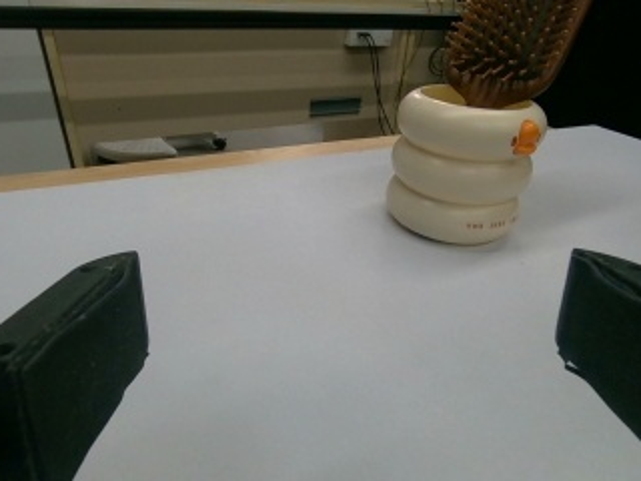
- To get to the cream ringed pot located at <465, 145>, what vertical direction in the photo does the hairbrush located at <511, 37> need to move in?
[A] up
[B] down
- B
- Does the cream ringed pot located at <465, 145> have a width above 20 centimetres?
[A] Yes
[B] No
- B
